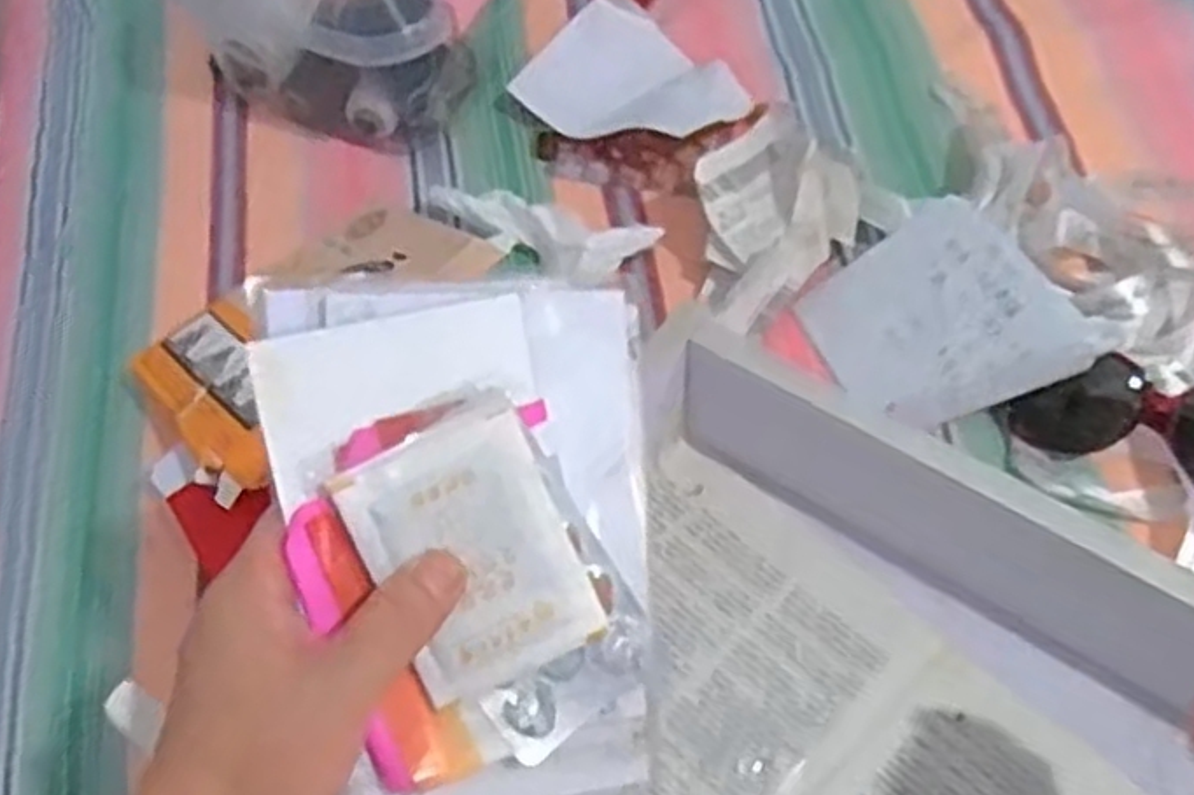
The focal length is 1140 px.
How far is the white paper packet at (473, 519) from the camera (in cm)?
35.2
